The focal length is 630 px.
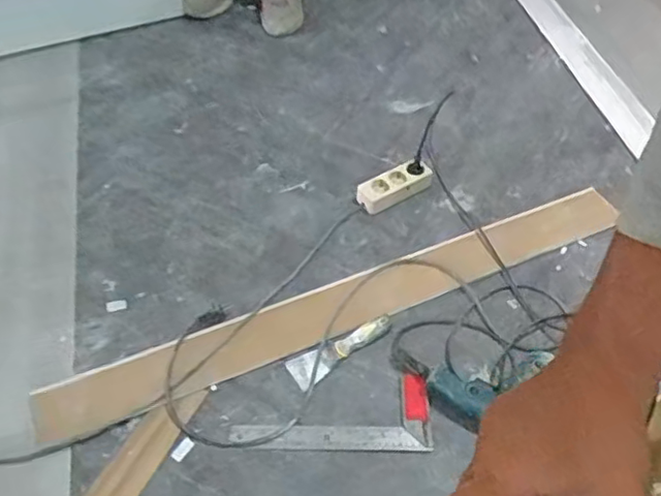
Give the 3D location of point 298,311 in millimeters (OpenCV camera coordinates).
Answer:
(-54, 109, 1078)

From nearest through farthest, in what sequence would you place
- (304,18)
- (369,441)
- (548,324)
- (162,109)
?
(369,441) → (548,324) → (162,109) → (304,18)

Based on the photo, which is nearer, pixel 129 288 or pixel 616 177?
pixel 129 288

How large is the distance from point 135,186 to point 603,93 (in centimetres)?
117.8

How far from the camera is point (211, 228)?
1.225m

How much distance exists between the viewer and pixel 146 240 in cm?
121.4

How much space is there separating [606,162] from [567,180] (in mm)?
108

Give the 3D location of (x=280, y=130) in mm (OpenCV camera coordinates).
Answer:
(-113, -266, 1417)

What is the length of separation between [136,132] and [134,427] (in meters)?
0.746

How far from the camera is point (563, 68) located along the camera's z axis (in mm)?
1609

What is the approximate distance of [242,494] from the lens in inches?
34.79

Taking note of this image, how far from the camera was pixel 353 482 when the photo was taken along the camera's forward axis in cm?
90.1

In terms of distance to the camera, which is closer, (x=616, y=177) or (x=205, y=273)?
(x=205, y=273)

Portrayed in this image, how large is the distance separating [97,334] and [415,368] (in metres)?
0.531

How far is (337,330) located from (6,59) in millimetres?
1156

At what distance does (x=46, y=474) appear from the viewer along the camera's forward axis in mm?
879

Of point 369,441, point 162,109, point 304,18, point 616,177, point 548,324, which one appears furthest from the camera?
point 304,18

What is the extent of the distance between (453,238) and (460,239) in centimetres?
1.2

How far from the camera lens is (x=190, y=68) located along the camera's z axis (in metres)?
1.625

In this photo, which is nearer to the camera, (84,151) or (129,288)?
(129,288)

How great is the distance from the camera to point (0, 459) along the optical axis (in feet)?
2.973

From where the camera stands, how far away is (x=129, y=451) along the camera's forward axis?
917 mm

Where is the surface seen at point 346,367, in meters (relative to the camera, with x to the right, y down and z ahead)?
(0.026, 0.194, 1.015)
